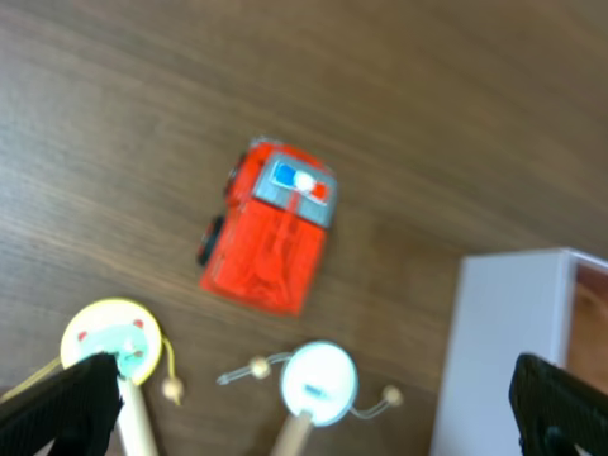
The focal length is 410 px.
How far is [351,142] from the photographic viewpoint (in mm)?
302

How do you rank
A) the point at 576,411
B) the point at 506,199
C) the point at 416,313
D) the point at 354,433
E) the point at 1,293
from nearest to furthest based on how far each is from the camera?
the point at 576,411 → the point at 1,293 → the point at 354,433 → the point at 416,313 → the point at 506,199

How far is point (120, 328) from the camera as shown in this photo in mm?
230

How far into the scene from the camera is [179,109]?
0.871 ft

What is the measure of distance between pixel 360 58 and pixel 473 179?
133mm

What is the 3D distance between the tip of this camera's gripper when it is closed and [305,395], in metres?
0.176

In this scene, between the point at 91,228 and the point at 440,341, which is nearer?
the point at 91,228

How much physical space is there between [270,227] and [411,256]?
14.3cm

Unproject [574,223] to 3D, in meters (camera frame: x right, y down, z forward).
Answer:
(0.248, -0.004, 0.367)

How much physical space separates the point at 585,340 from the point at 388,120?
0.198m

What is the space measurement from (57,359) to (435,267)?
25.3cm

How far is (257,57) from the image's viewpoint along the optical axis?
0.944 feet

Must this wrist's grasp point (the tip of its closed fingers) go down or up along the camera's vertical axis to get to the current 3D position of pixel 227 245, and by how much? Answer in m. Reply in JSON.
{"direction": "up", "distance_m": 0.026}

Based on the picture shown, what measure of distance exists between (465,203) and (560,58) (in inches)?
7.74

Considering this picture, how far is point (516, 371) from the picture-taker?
93 mm

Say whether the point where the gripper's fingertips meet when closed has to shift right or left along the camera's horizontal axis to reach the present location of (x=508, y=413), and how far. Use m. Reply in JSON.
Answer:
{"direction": "right", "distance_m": 0.119}

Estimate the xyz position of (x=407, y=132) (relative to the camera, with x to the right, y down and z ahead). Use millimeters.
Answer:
(81, -75, 320)

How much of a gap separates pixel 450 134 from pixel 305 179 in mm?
180

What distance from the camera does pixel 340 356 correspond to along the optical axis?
10.58 inches

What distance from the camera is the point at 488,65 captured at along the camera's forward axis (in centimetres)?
35.7

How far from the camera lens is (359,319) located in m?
0.286

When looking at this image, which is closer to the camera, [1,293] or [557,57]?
[1,293]

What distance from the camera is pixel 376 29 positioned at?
32.3 centimetres

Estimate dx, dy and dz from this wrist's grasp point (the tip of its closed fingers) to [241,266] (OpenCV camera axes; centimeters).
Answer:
(-3.2, -1.6, 10.1)

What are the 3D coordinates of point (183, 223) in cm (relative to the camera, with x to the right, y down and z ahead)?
(-7.5, -0.3, 25.7)

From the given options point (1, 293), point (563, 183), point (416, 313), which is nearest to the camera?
point (1, 293)

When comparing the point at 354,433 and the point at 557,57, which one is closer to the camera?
the point at 354,433
